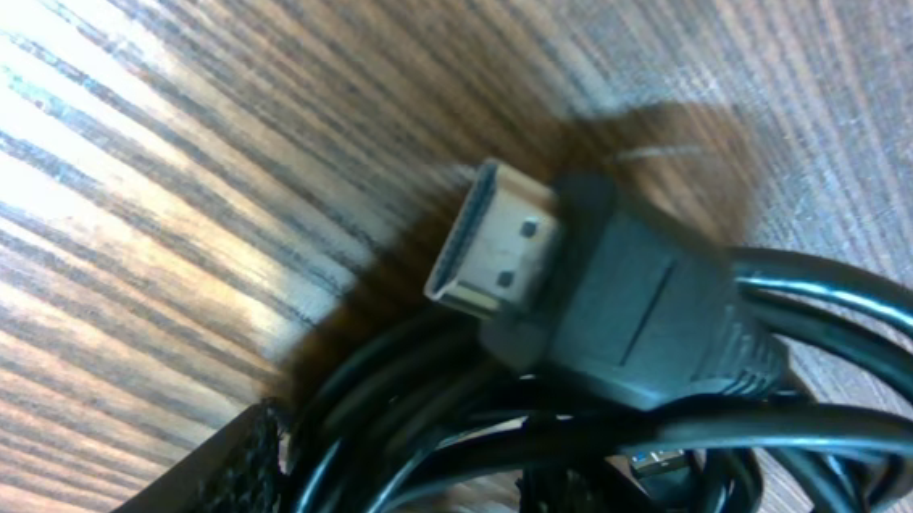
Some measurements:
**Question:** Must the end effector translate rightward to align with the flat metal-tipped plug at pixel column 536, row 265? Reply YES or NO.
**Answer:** YES

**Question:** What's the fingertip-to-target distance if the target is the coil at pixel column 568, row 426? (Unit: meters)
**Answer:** 0.033 m

